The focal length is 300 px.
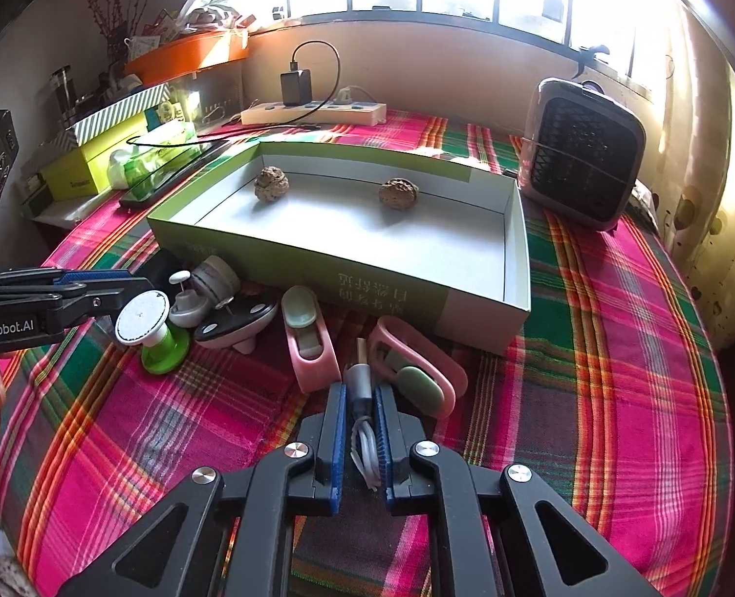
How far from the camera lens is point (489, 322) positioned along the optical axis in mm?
126

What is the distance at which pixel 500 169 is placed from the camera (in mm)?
315

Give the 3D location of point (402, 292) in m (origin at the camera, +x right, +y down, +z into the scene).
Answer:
(0.016, -0.003, 0.133)

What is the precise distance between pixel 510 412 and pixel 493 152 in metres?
0.364

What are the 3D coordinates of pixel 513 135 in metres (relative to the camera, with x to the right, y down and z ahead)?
(0.271, -0.306, 0.451)

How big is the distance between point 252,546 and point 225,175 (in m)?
0.269

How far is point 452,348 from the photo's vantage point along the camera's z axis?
5.72 inches

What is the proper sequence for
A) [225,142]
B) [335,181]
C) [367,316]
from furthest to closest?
[225,142], [335,181], [367,316]

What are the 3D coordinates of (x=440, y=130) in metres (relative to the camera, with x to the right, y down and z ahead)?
(0.115, -0.265, 0.411)

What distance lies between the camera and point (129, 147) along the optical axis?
0.932 ft

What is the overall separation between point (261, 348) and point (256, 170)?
8.18 inches

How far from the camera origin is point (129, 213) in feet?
0.829

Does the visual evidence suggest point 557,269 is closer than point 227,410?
No

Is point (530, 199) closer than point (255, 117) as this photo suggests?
Yes

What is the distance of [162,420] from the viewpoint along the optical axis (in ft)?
0.370

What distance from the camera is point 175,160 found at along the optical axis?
0.330m

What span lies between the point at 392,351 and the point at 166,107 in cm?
69.1

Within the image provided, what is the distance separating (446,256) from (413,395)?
109 mm

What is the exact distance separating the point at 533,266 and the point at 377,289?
127mm

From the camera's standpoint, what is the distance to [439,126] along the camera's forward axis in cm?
42.8

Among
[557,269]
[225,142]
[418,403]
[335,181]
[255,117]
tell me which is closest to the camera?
[418,403]

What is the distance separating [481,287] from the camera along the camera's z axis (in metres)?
0.172
